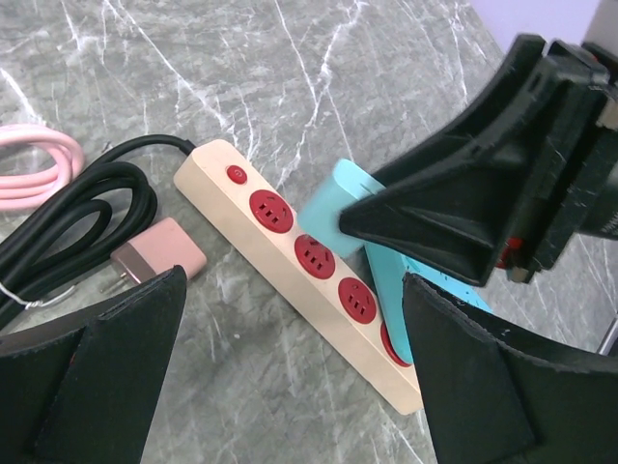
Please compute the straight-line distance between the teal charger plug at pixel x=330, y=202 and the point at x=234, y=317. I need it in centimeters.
approximately 11.8 cm
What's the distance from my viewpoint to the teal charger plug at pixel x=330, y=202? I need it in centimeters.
approximately 20.6 cm
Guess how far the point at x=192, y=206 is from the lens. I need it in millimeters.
approximately 282 mm
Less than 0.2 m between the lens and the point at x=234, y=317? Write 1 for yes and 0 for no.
0
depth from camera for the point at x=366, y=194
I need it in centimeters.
approximately 20.6 cm
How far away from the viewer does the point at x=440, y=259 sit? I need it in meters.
approximately 0.190 m
